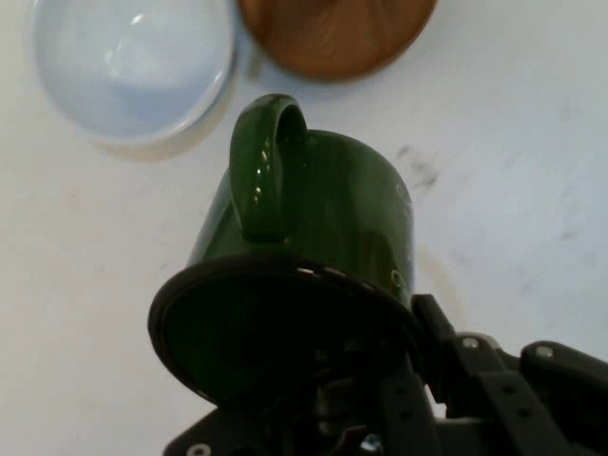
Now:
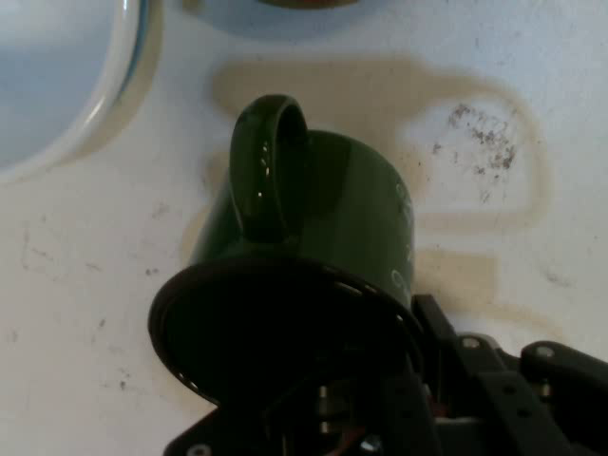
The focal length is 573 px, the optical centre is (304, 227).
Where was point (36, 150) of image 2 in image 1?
[157, 134]
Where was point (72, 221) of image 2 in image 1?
[155, 199]
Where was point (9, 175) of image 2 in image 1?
[138, 145]
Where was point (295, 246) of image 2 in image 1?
moved
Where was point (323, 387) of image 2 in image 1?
moved
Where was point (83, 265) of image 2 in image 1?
[155, 229]
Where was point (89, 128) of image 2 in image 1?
[190, 124]
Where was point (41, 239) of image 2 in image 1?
[131, 209]
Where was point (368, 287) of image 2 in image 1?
moved
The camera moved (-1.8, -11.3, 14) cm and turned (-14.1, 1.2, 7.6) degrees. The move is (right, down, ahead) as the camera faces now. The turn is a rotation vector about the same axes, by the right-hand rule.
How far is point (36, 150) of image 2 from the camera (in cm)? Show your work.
In image 1: (157, 134)
Lens distortion: small
Corrected for the turn = (157, 134) rotated by (14.1, -1.2, -7.6) degrees = (112, 3)
Parallax in y = 3 − 150 = -147 px
Pixels from centre = 3 − 227 = -224 px
Depth = (focal length × move down − pixels from centre × move ahead) / parallax = (573 × (-11.3) − (-224) × 14) / (-147) = (-6474.9 − (-3136)) / (-147) = -3338.9 / (-147) = 22.7 cm
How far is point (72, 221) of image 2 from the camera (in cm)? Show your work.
In image 1: (155, 199)
Lens distortion: small
Corrected for the turn = (155, 199) rotated by (14.1, -1.2, -7.6) degrees = (124, 75)
Parallax in y = 75 − 221 = -146 px
Pixels from centre = 75 − 227 = -152 px
Depth = (focal length × move down − pixels from centre × move ahead) / parallax = (573 × (-11.3) − (-152) × 14) / (-146) = (-6474.9 − (-2128)) / (-146) = -4346.9 / (-146) = 29.8 cm
